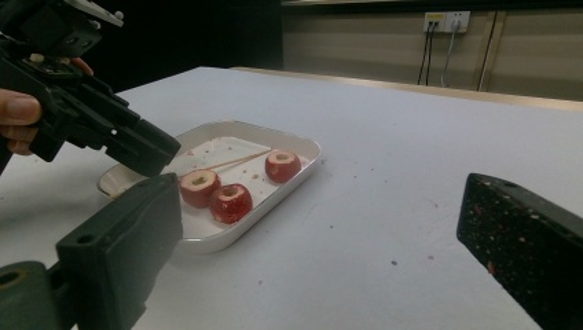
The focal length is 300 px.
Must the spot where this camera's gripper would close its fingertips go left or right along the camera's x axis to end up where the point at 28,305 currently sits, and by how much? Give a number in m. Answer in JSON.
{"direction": "left", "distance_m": 0.049}

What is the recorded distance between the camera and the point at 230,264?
181 mm

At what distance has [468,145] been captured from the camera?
278 millimetres

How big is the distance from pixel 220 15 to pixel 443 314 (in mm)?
1243

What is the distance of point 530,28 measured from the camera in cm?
112.0

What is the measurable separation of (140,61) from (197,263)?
1019 millimetres

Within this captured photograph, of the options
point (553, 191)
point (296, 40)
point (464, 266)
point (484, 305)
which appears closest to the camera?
point (484, 305)

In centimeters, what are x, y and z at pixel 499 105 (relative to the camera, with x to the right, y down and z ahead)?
(24.7, -7.0, 35.2)

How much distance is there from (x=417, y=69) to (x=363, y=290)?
1464 mm

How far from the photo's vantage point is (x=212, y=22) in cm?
113.1

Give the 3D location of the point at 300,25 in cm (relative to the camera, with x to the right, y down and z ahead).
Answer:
(5.2, -80.0, 171.3)

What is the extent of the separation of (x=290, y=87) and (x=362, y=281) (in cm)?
37.8

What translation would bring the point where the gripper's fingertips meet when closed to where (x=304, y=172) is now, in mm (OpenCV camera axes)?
(2, 0, 123)

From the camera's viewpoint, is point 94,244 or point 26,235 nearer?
point 94,244

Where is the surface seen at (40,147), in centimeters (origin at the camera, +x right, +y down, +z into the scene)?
(-16.9, -1.1, 20.0)

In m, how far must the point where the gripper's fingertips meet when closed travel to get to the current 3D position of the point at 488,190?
0.055

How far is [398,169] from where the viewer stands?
0.828 feet

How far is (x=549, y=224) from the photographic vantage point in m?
0.062

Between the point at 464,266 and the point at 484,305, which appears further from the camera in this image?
the point at 464,266

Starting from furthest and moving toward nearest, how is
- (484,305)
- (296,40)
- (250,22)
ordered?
(296,40) → (250,22) → (484,305)

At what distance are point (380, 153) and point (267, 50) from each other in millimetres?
1197

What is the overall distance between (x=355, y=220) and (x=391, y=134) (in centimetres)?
14.3

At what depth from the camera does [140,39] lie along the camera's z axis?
984 mm

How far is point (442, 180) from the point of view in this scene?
23.4 centimetres

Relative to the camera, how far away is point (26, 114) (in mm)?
182

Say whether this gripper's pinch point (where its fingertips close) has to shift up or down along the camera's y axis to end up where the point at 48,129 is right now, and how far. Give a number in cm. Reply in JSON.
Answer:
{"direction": "up", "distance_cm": 2.9}

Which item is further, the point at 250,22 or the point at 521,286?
the point at 250,22
